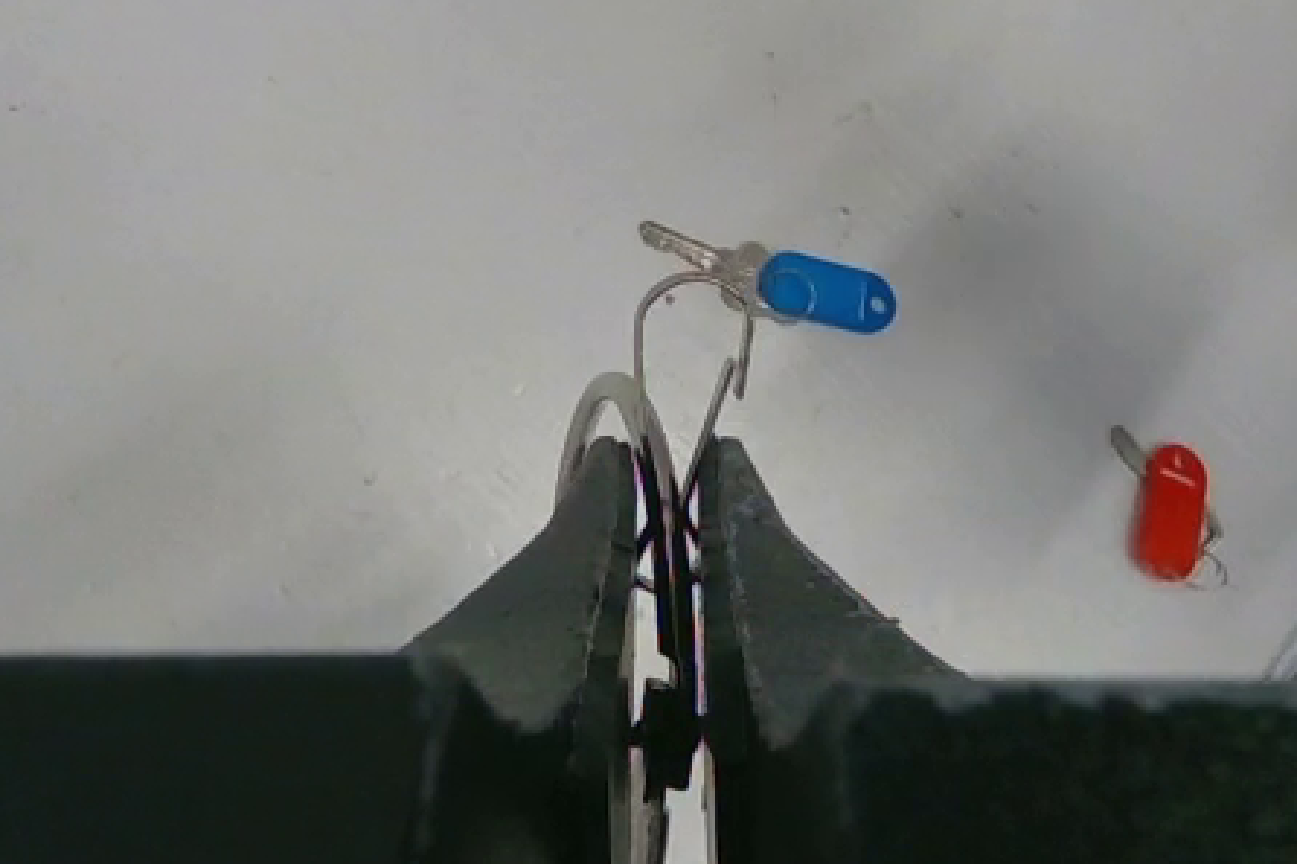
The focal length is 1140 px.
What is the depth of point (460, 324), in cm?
35.6
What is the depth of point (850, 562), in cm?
36.3
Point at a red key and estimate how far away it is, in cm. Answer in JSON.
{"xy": [1167, 528], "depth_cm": 38.6}
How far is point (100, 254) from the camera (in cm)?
33.7
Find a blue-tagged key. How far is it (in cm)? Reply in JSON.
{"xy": [792, 286], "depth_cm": 37.9}
